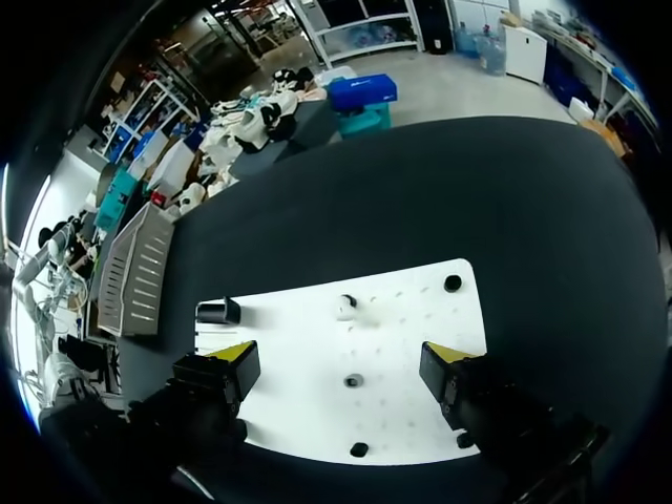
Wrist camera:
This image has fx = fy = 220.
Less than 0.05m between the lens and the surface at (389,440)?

Nope

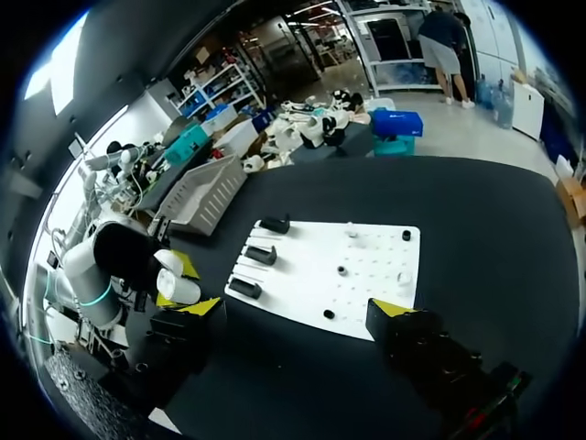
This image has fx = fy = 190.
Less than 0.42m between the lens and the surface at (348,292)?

Yep

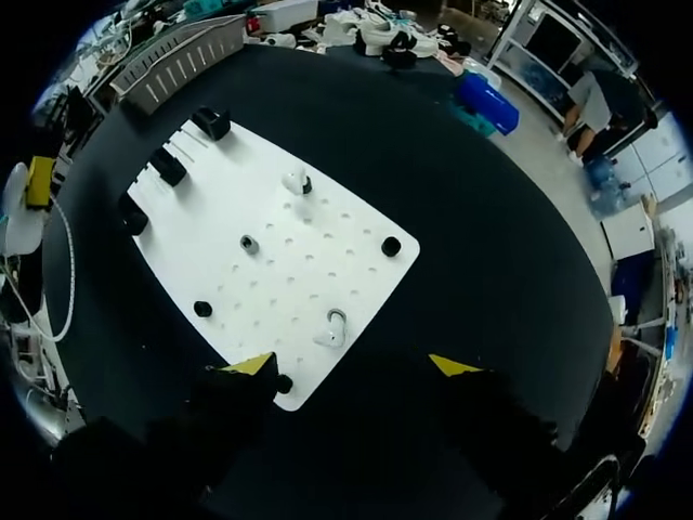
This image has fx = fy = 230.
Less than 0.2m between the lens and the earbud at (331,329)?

Yep

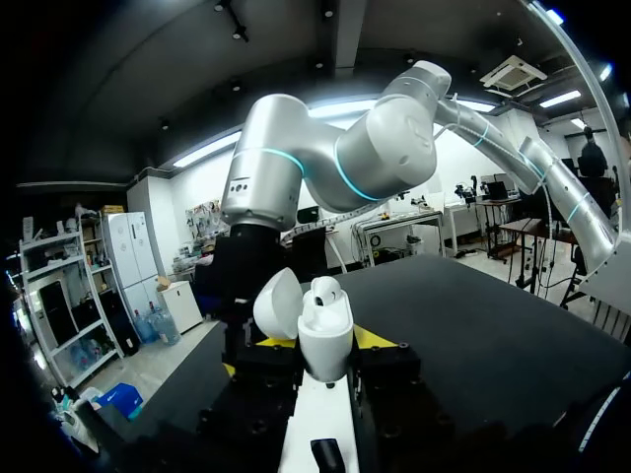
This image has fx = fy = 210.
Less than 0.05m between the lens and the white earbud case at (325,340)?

Nope

